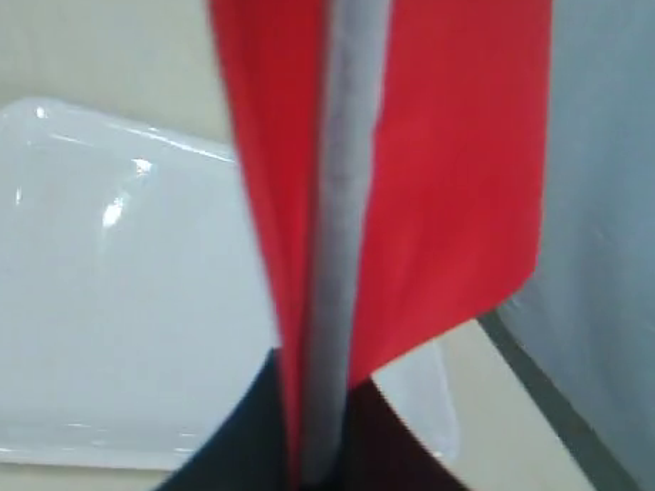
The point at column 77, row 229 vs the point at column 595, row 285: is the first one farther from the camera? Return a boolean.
false
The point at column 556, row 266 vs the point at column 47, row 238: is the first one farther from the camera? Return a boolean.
true
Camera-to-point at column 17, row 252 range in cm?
Somewhere near 34.9cm.
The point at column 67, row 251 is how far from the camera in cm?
36.5cm, roughly.
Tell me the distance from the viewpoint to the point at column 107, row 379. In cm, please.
That's 33.5cm.
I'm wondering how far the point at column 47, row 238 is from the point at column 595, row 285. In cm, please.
They're about 86.0cm apart.
